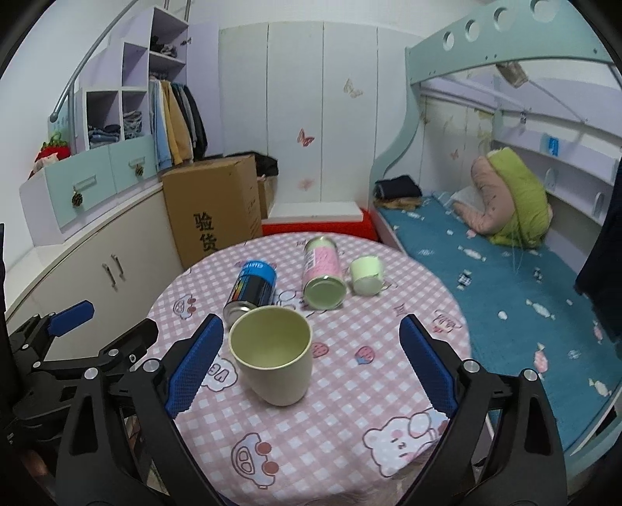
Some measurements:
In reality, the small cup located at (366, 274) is 0.055 m wide.
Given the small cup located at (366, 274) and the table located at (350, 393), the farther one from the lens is the small cup.
